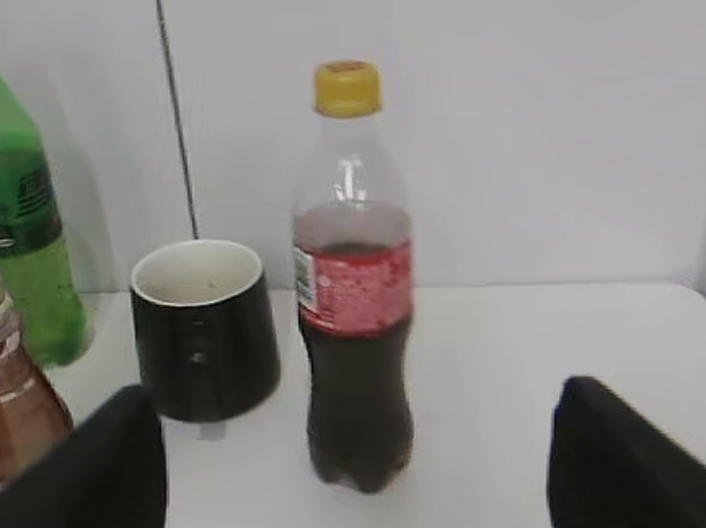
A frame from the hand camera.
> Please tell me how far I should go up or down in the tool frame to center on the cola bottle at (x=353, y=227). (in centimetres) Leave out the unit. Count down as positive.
5
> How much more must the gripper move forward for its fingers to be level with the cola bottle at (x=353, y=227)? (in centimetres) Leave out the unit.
24
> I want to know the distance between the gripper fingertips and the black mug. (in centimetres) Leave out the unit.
35
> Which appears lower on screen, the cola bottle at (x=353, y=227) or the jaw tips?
the jaw tips
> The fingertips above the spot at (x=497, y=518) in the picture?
yes
